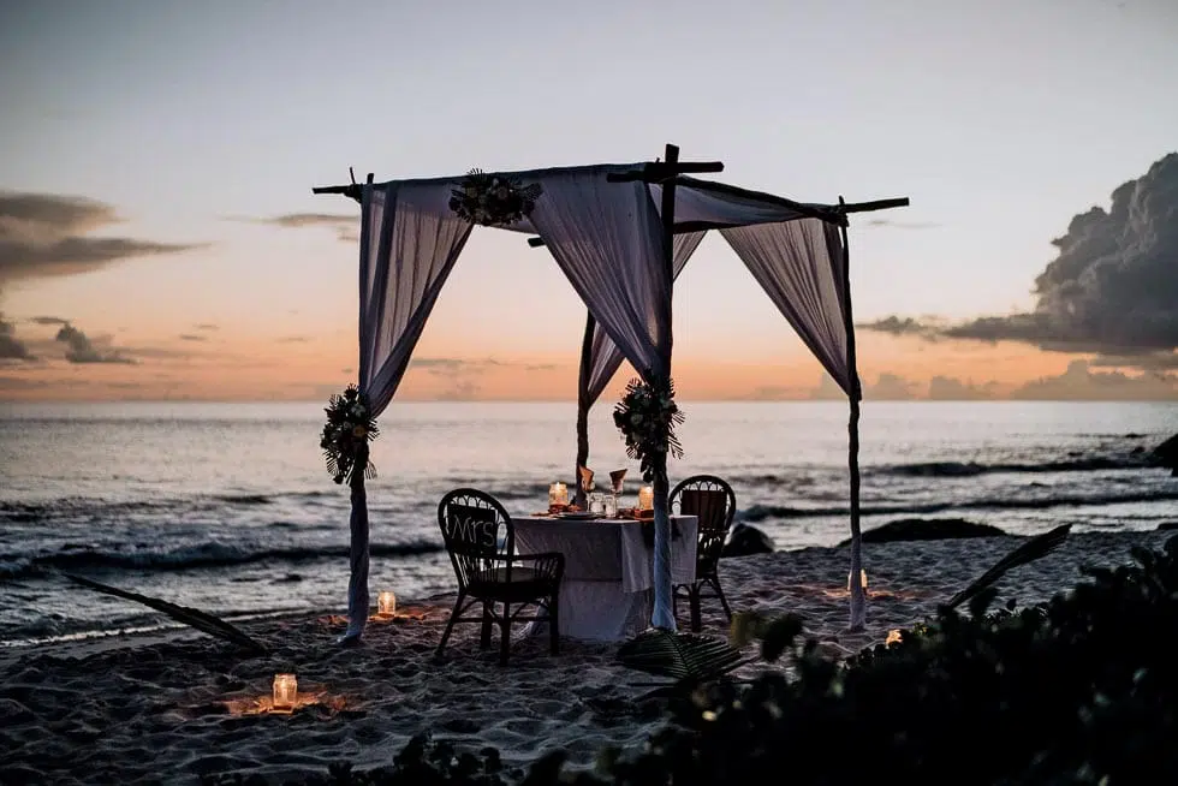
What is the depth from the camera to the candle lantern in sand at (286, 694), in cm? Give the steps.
Opposite edges: (284, 673), (284, 710)
Real span across the line of sight ≈ 18.0 cm
Apparent span = 710 - 673 = 37 px
Focal length ≈ 1120 px
Distance = focal length · real span / apparent span = 1120 · 18.0 / 37 = 544.9 cm
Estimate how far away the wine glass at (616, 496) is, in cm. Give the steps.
Opposite edges: (618, 469), (610, 518)
Real span across the line of sight ≈ 33.8 cm
Apparent span = √((618 - 610)² + (518 - 469)²) = 50 px
Distance = focal length · real span / apparent span = 1120 · 33.8 / 50 = 757.1 cm
